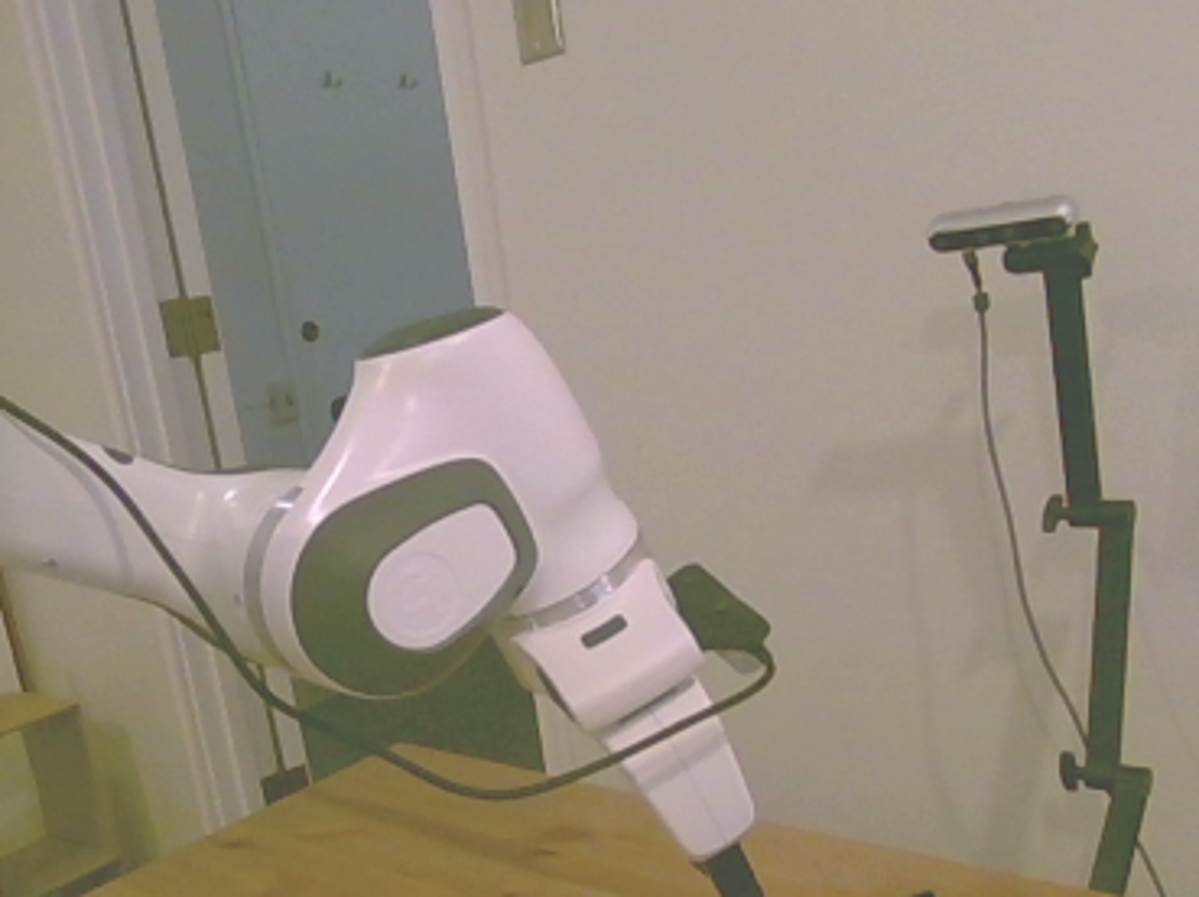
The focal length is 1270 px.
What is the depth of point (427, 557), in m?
0.510
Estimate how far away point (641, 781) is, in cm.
55.2
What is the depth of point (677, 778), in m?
0.555
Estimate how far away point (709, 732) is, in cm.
55.5
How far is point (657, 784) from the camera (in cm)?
55.4
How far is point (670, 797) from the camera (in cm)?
55.6
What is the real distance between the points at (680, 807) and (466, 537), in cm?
15.2
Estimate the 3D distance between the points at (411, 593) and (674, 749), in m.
0.134
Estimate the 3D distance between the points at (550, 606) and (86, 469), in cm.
20.9
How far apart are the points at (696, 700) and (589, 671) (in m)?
0.049
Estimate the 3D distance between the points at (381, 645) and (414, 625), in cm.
1.5
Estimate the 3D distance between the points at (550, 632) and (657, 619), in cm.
5.1
